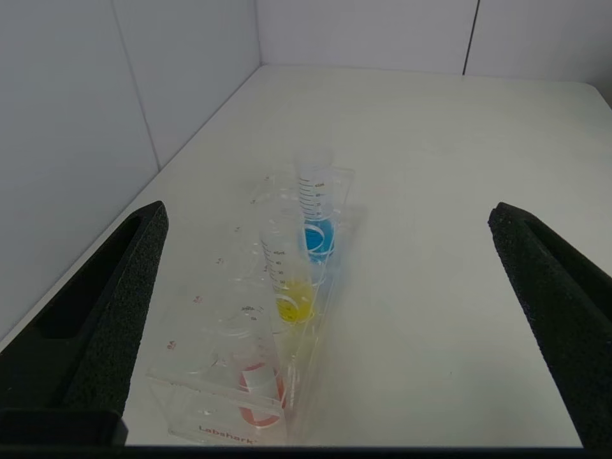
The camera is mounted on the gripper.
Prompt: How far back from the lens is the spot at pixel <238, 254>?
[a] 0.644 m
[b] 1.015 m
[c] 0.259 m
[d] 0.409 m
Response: d

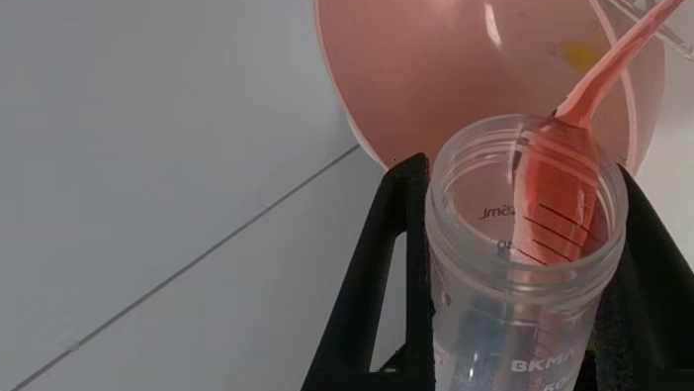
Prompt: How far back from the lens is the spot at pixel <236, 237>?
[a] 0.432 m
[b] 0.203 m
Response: a

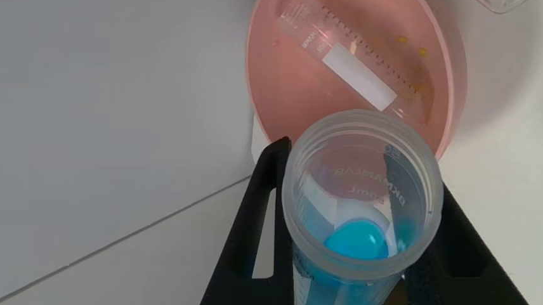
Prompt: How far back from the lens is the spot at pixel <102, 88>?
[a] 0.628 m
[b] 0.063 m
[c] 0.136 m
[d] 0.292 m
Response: d

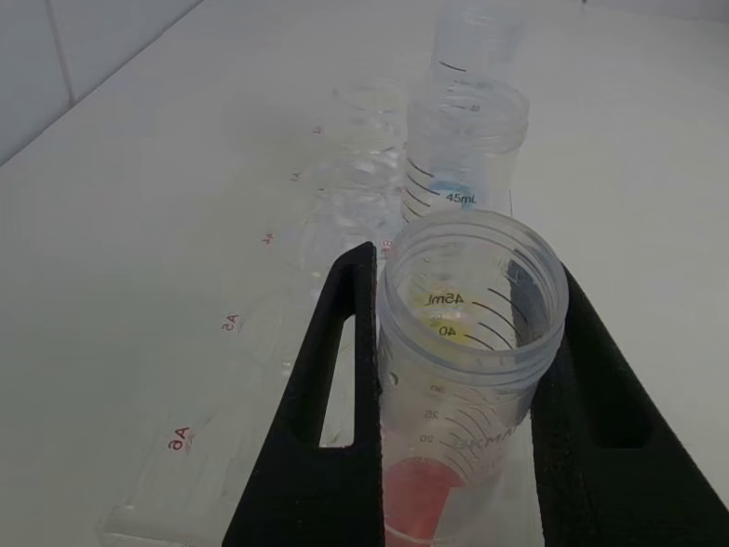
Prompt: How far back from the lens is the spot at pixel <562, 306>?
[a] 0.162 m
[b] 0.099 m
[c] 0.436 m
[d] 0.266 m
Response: b

